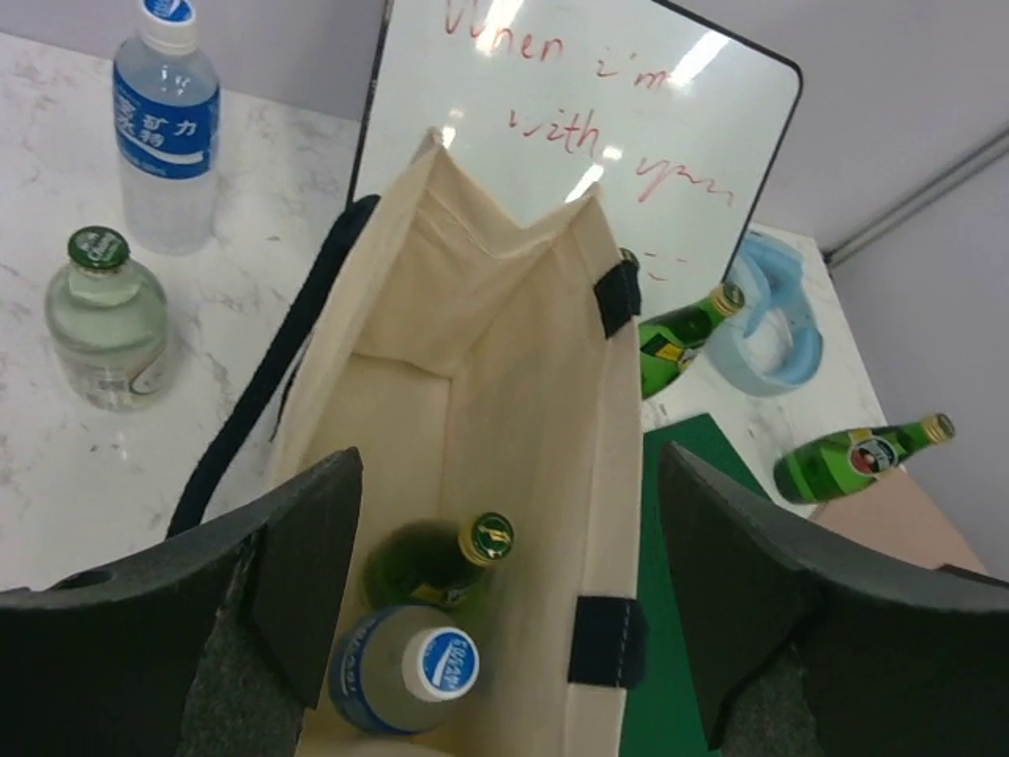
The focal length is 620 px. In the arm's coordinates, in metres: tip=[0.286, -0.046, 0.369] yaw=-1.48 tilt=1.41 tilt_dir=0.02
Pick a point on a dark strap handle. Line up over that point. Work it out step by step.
Dark strap handle: at (300, 322)
Spot straight below the gripper: (297, 633)
Offset right in the image ≈ -0.046 m
Offset up in the image ≈ 0.134 m
Image right, in the arm's axes = (cos(yaw), sin(yaw)) = (cos(-1.48), sin(-1.48)) = (0.091, -0.996)
Image up, in the arm's axes = (-sin(yaw), cos(yaw)) = (0.996, 0.091)
Move = offset right · image right + offset up · image up = -0.046 · (0.091, -0.996) + 0.134 · (0.996, 0.091) = (0.129, 0.058) m
Target = tip + move = (0.286, -0.046) + (0.129, 0.058) = (0.415, 0.012) m
Distance to move = √(0.129² + 0.058²) = 0.141 m
Lined up to begin with (within 0.02 m)? 0.141 ≥ 0.02, so no
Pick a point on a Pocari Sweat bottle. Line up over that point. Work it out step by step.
Pocari Sweat bottle: at (166, 87)
Spot straight below the gripper: (297, 633)
Offset right in the image ≈ -0.152 m
Offset up in the image ≈ 0.288 m
Image right, in the arm's axes = (cos(yaw), sin(yaw)) = (cos(-1.48), sin(-1.48)) = (0.091, -0.996)
Image up, in the arm's axes = (-sin(yaw), cos(yaw)) = (0.996, 0.091)
Move = offset right · image right + offset up · image up = -0.152 · (0.091, -0.996) + 0.288 · (0.996, 0.091) = (0.273, 0.178) m
Target = tip + move = (0.286, -0.046) + (0.273, 0.178) = (0.559, 0.132) m
Distance to move = √(0.273² + 0.178²) = 0.326 m
Lined up to begin with (within 0.02 m)? 0.326 ≥ 0.02, so no
